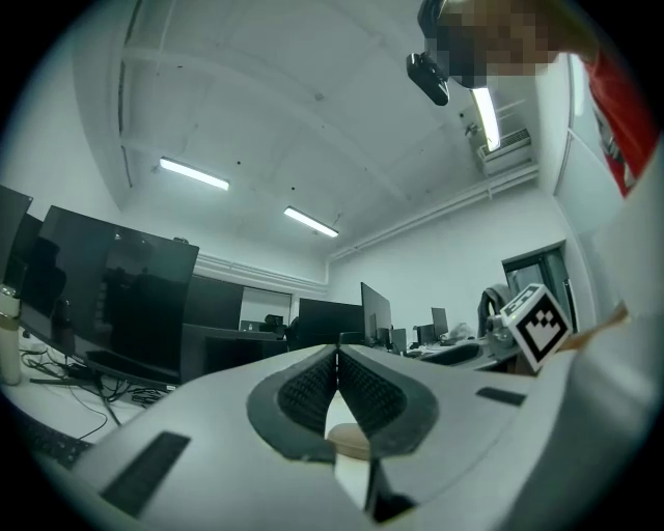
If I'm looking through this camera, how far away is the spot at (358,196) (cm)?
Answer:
292.3 cm
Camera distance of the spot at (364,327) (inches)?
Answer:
21.9 in
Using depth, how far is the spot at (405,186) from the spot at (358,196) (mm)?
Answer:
921 mm
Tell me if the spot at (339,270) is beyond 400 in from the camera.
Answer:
No
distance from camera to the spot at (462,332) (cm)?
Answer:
180.9 cm
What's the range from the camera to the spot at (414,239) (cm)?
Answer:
287.5 cm
